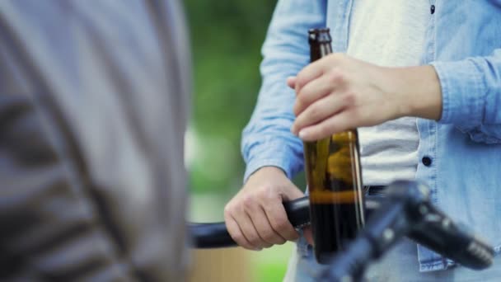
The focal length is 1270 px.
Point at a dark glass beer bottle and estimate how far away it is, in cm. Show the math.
Pixel: (332, 178)
Opposite edges: (324, 28), (337, 251)
Size in the image = sqrt((337 - 324)**2 + (251 - 28)**2) = 223 px
Real size ~ 25.5 cm
Distance from the camera = focal length * real size / size in the image = 1270 * 25.5 / 223 = 145.2 cm
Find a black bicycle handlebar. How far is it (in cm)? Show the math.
Pixel: (379, 206)
Opposite edges: (189, 223), (490, 246)
Size in the image = sqrt((490 - 189)**2 + (246 - 223)**2) = 302 px
Real size ~ 28.4 cm
Distance from the camera = focal length * real size / size in the image = 1270 * 28.4 / 302 = 119.4 cm
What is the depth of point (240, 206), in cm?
165.4
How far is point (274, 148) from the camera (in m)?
1.760
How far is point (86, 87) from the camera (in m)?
0.961
